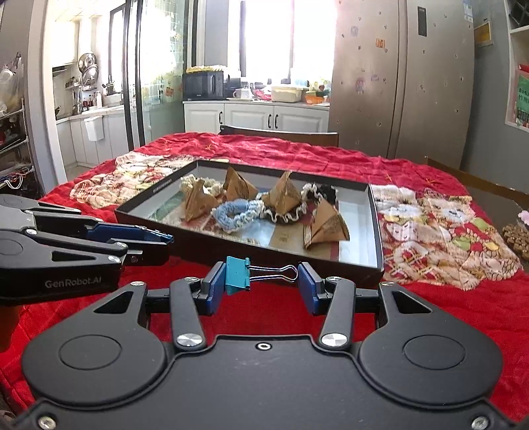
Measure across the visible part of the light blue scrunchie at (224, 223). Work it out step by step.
Real span ~ 6.4 cm
Opposite edges: (216, 223), (260, 200)
Apparent span = sqrt((260 - 216)**2 + (223 - 200)**2) = 50 px
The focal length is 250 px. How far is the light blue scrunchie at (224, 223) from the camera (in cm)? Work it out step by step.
Depth = focal length * real span / apparent span = 250 * 6.4 / 50 = 32.0 cm
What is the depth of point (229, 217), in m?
0.312
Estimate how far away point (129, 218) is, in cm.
26.9
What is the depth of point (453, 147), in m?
1.134
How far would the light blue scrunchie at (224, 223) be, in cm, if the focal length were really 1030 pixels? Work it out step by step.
Depth = focal length * real span / apparent span = 1030 * 6.4 / 50 = 131.8 cm
